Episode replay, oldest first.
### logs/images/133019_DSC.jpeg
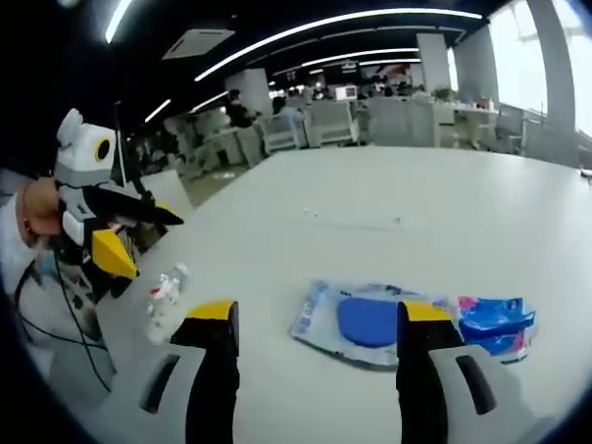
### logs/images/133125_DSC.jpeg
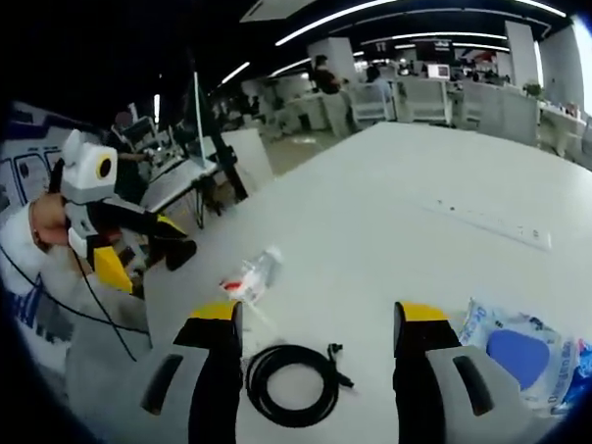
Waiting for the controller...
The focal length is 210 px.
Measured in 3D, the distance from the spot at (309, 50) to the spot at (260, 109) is 2.02 m.
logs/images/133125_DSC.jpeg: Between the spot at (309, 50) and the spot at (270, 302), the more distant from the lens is the spot at (309, 50).
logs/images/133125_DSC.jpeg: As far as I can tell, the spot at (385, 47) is 2.09 m from the camera.
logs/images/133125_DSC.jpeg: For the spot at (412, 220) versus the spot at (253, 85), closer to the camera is the spot at (412, 220).
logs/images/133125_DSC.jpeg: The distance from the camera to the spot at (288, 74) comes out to 4.27 m.
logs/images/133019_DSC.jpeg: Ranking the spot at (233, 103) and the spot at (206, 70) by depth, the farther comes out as the spot at (206, 70).
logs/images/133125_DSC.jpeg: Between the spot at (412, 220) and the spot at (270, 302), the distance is 0.29 m.
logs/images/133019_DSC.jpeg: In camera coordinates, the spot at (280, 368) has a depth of 0.23 m.
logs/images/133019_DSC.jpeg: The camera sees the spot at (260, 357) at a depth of 0.25 m.
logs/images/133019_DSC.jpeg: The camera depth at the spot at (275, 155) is 1.13 m.
